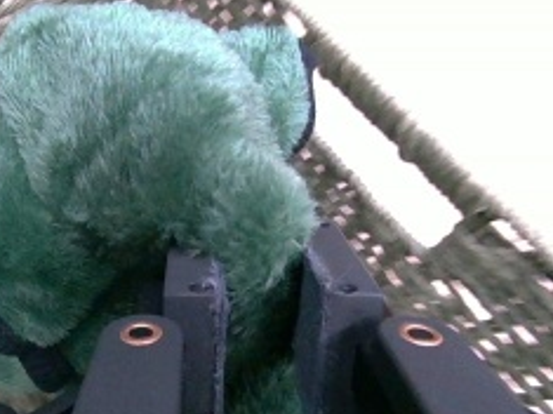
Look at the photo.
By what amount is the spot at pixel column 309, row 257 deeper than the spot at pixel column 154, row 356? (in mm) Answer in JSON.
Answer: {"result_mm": 26}
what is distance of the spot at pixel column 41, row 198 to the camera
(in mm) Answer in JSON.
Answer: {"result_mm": 95}
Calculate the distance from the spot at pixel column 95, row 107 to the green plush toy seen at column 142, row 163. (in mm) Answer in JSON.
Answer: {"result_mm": 14}
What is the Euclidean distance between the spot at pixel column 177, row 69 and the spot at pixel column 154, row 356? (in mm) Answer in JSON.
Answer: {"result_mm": 52}
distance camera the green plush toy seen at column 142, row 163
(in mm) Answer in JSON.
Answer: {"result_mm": 91}
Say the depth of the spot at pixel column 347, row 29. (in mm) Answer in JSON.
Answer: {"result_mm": 371}
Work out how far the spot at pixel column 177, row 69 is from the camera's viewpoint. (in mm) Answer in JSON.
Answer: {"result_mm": 91}
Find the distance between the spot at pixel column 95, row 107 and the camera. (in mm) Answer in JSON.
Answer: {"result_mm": 92}
